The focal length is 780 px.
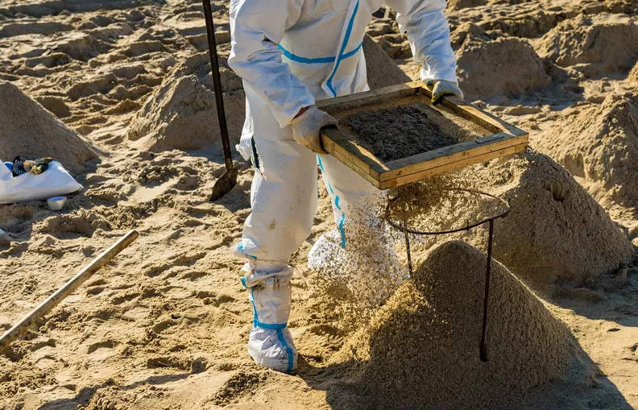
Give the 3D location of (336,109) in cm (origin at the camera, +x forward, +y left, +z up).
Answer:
(273, -6, 34)

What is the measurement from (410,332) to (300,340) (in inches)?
24.2

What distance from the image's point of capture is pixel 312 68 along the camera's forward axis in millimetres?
2843

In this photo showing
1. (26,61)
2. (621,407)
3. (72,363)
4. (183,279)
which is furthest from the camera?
(26,61)

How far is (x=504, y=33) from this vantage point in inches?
308

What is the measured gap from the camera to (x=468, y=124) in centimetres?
268

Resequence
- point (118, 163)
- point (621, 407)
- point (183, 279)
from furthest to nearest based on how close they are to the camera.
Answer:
point (118, 163), point (183, 279), point (621, 407)

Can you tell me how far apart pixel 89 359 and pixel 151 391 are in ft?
1.40

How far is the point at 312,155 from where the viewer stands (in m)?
2.83

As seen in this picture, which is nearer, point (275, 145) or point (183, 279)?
point (275, 145)

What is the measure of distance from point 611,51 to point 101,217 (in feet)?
15.0

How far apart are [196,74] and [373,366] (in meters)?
3.39

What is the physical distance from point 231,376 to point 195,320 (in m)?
0.62

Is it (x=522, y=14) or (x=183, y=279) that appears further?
(x=522, y=14)

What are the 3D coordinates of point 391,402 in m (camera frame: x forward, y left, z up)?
(2.62, -0.25, -0.65)

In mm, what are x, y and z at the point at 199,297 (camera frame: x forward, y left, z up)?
(3612, 527, -411)

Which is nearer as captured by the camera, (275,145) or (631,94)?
(275,145)

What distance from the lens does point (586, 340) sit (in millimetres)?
2984

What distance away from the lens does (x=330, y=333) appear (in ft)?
10.4

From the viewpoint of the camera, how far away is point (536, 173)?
3528 mm

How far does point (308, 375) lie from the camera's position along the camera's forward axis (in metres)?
2.87

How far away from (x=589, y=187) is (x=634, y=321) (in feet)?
4.24

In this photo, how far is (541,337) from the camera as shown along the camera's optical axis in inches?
108
